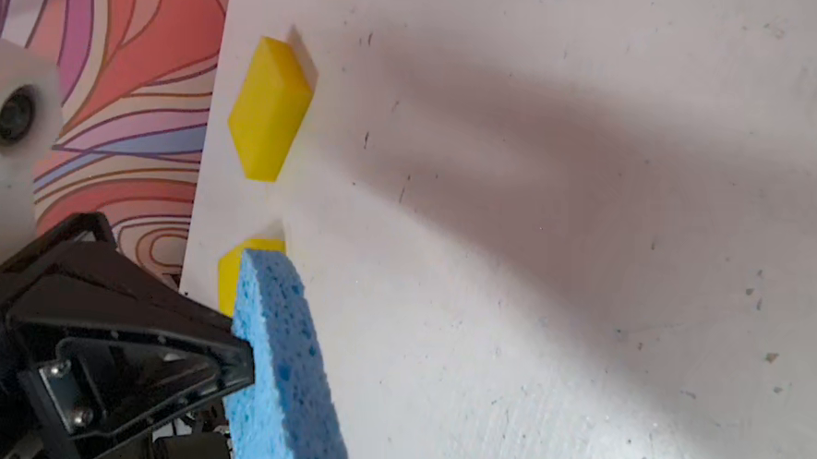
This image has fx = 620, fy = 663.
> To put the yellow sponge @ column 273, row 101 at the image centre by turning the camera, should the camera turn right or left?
left
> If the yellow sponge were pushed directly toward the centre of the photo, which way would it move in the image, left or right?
right
